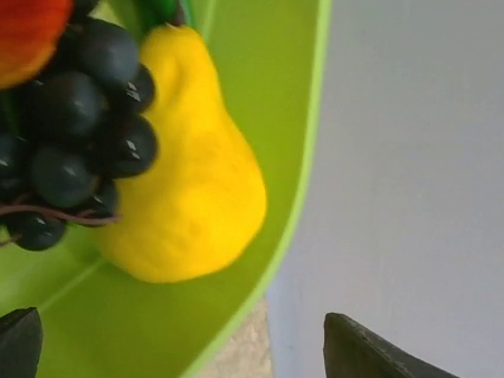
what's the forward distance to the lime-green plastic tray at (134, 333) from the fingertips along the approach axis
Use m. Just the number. 0.026
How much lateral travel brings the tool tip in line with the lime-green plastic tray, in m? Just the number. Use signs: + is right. -0.021
